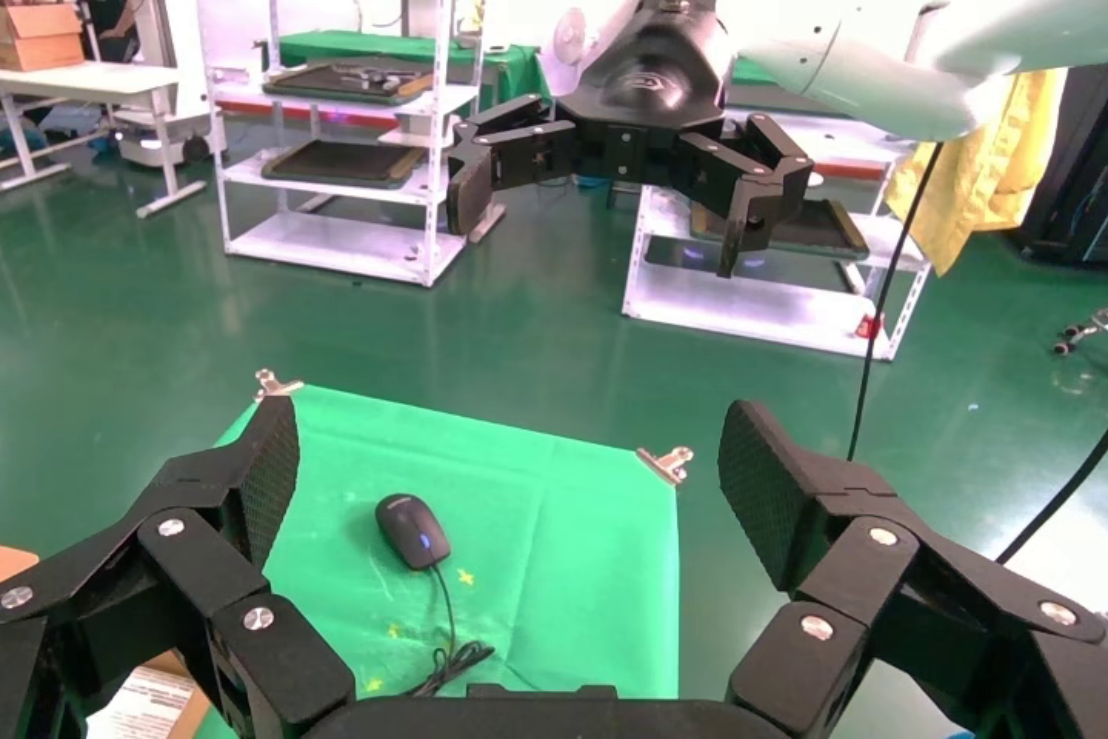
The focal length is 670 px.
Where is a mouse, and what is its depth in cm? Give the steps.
Location: (405, 516)
Endpoints: (391, 496), (433, 565)
Span in pixels = √((433 − 391)² + (565 − 496)²) = 81 px
Real span ≈ 9.0 cm
Distance = focal length × real span / span in pixels = 670 × 9.0 / 81 = 74.4 cm
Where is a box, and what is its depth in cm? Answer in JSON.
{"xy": [28, 34], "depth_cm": 276.5}
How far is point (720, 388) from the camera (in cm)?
205.4
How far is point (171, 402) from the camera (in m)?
1.876
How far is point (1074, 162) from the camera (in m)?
2.641
